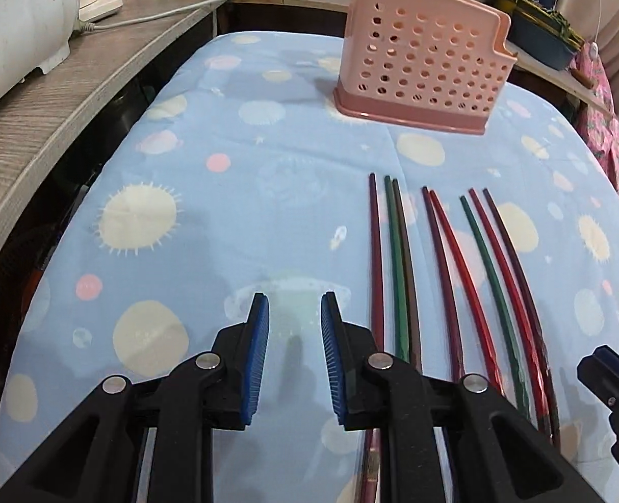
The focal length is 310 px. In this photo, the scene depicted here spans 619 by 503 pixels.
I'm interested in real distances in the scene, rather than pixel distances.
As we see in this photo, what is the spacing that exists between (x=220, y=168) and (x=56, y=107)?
15.5cm

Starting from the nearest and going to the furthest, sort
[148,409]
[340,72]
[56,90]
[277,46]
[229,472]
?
[148,409] < [229,472] < [56,90] < [340,72] < [277,46]

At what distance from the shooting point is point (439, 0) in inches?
7.30

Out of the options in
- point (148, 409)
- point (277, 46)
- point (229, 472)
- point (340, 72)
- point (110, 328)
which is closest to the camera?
point (148, 409)

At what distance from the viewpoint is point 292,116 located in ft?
0.939

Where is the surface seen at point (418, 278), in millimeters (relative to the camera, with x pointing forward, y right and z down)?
(205, 74, 20)

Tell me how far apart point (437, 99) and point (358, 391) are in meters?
0.302

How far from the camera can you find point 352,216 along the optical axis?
22.7cm

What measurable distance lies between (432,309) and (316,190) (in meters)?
0.122

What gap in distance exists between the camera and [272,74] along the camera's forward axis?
13.04 inches

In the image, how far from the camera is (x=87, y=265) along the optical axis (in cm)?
17.8

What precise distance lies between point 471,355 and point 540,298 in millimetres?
92

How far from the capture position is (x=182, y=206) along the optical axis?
0.214 m

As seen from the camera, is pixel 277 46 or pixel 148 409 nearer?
pixel 148 409

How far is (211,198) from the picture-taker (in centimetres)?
22.1

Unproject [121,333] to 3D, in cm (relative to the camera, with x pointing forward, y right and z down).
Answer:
(16.0, -11.1, 5.3)

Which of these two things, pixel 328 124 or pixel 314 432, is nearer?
pixel 314 432

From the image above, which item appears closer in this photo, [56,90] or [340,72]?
[56,90]

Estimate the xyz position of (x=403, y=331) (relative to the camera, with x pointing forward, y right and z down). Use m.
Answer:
(0.181, 0.057, 0.049)

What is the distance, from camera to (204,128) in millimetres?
263

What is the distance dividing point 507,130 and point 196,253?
401 mm

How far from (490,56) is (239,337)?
12.91 inches

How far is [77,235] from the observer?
7.42 inches
